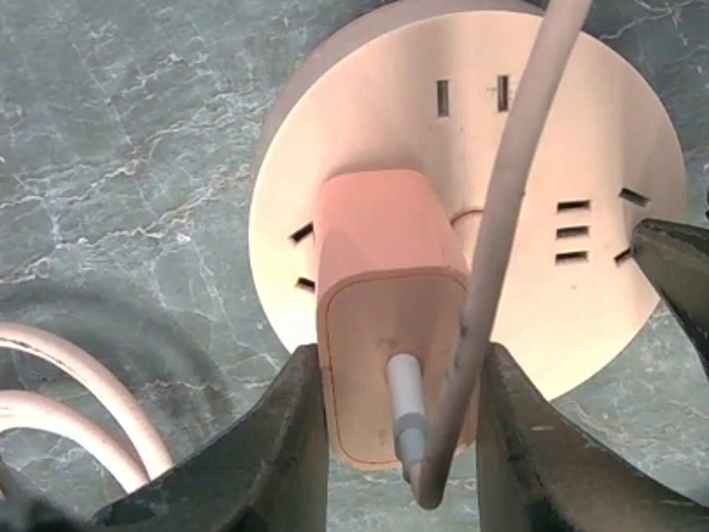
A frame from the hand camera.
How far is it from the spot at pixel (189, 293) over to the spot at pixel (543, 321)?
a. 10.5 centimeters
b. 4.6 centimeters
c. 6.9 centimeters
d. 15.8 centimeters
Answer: a. 10.5 centimeters
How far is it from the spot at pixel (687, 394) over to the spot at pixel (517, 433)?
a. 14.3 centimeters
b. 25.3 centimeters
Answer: a. 14.3 centimeters
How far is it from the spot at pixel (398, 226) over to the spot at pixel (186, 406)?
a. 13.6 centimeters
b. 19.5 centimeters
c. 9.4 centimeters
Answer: a. 13.6 centimeters
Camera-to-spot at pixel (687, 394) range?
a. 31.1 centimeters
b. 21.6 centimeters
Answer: b. 21.6 centimeters
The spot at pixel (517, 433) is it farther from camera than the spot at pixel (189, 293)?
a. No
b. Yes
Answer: a. No
